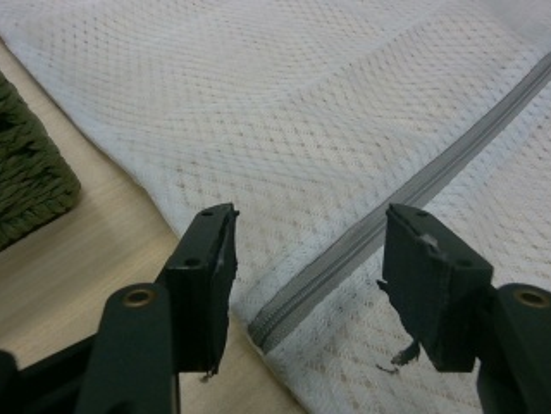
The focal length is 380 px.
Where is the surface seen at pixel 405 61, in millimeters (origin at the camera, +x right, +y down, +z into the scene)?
(75, -84, 214)

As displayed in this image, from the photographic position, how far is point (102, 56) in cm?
21.3

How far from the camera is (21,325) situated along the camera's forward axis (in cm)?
11.9

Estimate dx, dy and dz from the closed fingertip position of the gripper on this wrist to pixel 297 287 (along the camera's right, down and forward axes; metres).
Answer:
(-0.004, 0.025, 0.017)

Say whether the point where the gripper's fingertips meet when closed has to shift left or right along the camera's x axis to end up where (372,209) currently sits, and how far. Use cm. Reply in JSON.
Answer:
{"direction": "right", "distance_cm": 2.7}

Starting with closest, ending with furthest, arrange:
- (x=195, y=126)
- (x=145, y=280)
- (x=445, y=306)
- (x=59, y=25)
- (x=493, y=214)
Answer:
(x=445, y=306)
(x=145, y=280)
(x=493, y=214)
(x=195, y=126)
(x=59, y=25)

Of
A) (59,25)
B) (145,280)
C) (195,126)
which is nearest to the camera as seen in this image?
(145,280)

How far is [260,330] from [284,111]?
110mm

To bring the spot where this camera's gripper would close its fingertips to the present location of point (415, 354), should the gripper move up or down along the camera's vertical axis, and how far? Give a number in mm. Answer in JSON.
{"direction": "down", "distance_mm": 41}

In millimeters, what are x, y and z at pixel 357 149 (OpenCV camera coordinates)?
(37, -26, 168)

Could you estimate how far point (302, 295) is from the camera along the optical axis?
12.6cm

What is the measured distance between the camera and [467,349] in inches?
2.74

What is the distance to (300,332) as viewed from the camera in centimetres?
11.8

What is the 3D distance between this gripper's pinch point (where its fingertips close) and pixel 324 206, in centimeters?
3.9

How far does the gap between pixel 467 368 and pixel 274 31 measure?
217 mm

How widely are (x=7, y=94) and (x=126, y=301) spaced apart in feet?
0.269

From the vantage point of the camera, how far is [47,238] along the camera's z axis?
0.139 metres

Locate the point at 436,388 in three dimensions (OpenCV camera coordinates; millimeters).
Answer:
(44, 49, 100)

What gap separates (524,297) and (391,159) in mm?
108

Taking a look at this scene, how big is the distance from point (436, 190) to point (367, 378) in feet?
0.276

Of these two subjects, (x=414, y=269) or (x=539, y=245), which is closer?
(x=414, y=269)

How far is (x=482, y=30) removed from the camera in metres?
0.233

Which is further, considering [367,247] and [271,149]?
[271,149]

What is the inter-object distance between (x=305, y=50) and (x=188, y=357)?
193 mm

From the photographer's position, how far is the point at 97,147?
0.169m

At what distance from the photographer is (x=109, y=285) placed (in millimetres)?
128

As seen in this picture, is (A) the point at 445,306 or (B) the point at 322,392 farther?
(B) the point at 322,392
